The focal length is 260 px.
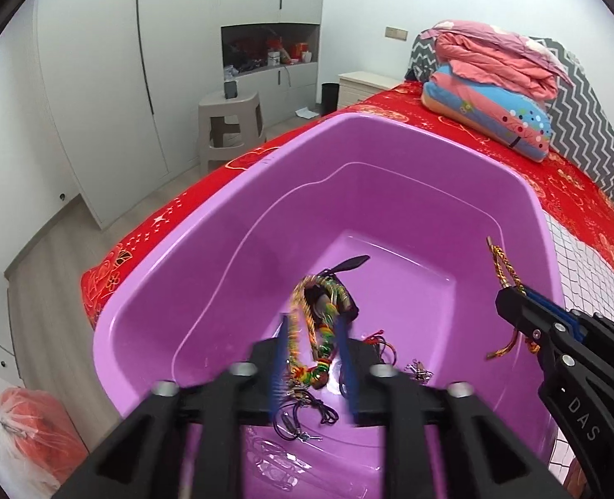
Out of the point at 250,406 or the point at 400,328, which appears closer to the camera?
the point at 250,406

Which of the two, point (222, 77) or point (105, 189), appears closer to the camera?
point (105, 189)

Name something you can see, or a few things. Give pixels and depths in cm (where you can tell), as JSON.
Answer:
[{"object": "purple plastic basin", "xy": [187, 269], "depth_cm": 15.0}, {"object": "orange bag", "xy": [33, 432]}, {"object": "grey stool", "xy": [229, 123], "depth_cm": 130.5}, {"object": "red bedsheet", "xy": [563, 178]}, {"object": "multicoloured braided bracelet", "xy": [312, 353]}, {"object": "small metal charm", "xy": [417, 370], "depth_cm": 25.5}]

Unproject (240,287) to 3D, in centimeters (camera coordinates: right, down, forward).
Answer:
(-5.7, 3.2, 21.2)

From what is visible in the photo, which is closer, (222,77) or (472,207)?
(472,207)

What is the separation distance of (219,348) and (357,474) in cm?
19.1

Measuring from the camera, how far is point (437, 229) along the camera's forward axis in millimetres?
315

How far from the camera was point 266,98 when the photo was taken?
1.642 m

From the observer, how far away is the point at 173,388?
62mm

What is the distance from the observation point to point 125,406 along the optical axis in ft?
0.246

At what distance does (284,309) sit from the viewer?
0.995 feet

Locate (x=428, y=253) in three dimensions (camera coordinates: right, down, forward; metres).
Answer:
(0.176, 0.005, 0.343)

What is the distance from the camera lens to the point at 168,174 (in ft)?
4.373

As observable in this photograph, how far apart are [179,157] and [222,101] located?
490 millimetres

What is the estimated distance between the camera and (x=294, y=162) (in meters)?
0.219

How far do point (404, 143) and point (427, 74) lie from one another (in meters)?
1.569

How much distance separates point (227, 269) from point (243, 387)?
13.0 cm

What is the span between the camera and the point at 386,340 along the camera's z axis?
0.926ft
